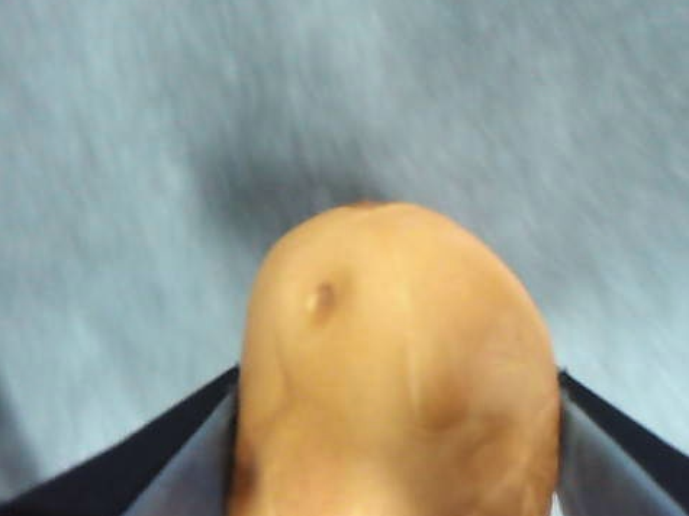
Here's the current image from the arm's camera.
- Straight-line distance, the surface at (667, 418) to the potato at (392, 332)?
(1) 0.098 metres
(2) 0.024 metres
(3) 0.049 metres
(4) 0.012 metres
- (1) 0.098 metres
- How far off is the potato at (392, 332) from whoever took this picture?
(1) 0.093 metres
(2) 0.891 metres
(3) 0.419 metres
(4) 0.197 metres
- (1) 0.093 metres
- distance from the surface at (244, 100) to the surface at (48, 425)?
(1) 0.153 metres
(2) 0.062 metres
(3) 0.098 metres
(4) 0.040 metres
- (3) 0.098 metres
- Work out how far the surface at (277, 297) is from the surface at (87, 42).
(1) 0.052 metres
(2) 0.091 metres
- (2) 0.091 metres
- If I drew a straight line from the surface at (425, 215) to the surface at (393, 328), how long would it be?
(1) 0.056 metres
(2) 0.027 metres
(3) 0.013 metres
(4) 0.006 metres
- (2) 0.027 metres
